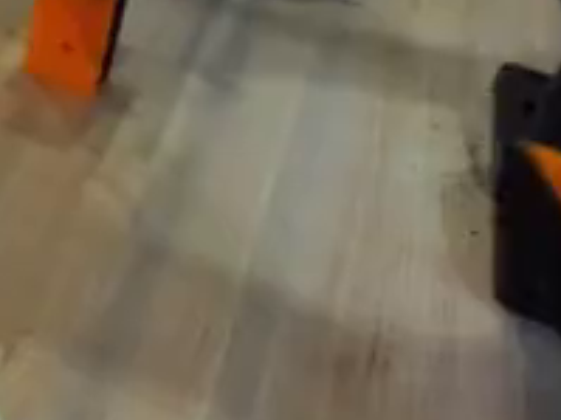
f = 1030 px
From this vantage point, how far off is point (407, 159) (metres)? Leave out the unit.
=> 0.529
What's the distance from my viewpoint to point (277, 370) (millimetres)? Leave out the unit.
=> 393
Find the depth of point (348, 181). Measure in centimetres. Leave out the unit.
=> 49.9
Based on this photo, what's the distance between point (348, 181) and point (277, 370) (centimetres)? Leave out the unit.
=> 13.2
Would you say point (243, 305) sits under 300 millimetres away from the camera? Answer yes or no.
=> No
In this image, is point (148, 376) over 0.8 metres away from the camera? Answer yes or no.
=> No
